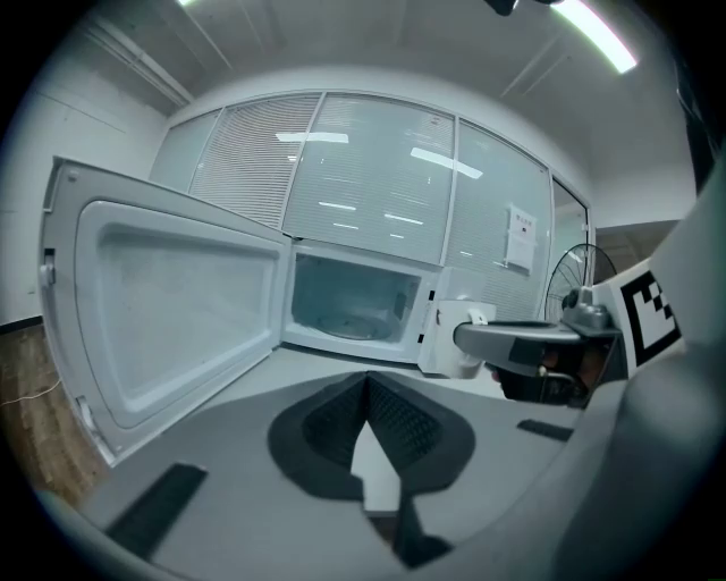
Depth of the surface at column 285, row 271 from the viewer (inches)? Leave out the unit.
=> 13.0
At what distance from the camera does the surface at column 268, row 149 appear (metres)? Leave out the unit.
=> 0.972
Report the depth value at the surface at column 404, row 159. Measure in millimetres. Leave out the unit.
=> 980
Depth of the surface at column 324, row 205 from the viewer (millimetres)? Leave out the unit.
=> 1009
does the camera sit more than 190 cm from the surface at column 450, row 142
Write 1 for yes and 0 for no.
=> 0
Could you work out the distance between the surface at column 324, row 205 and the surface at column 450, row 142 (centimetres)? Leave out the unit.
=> 106.6
